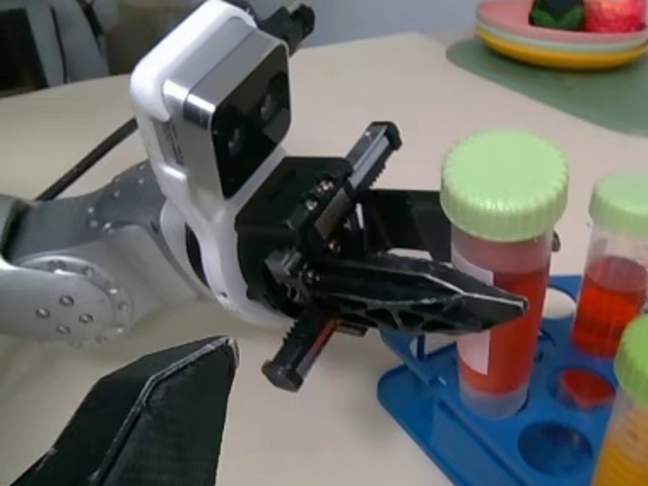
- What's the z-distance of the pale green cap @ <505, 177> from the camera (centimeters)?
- 20.6cm
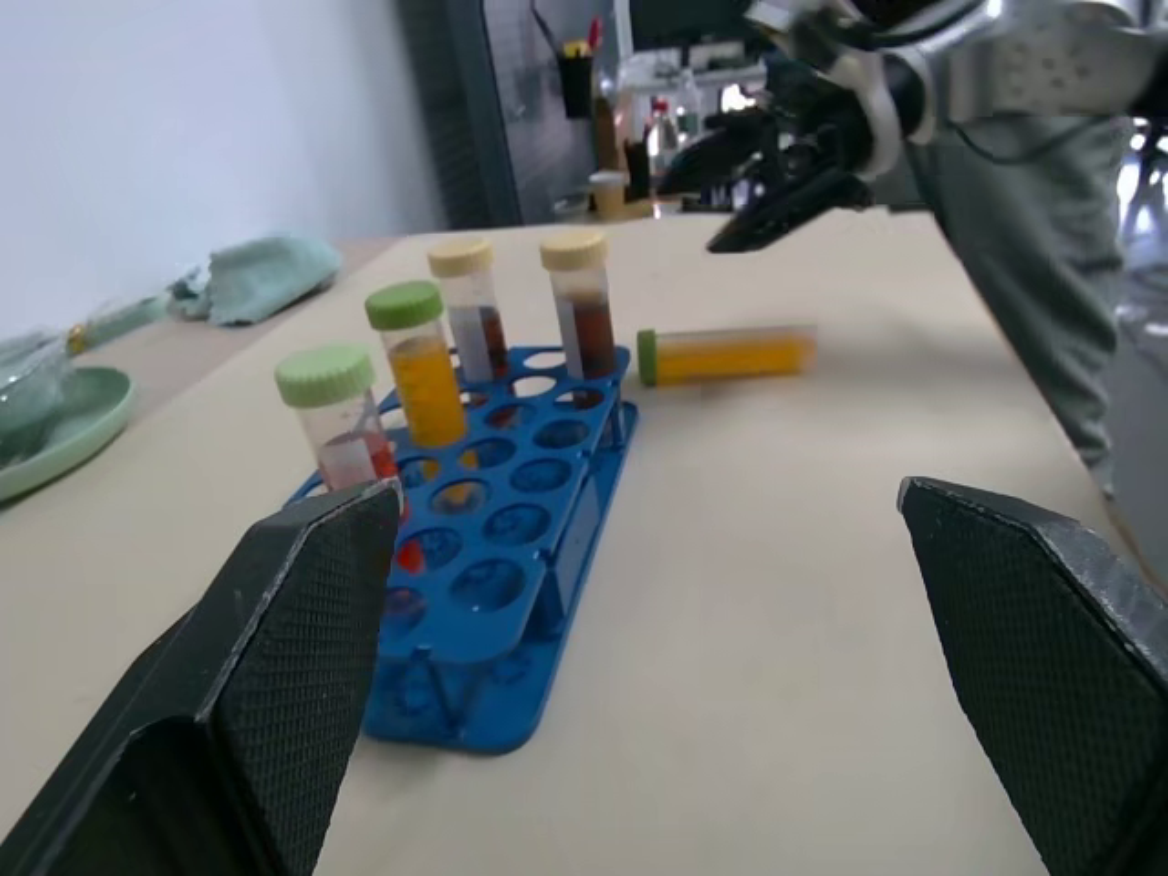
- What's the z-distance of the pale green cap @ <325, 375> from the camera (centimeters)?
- 25.1cm
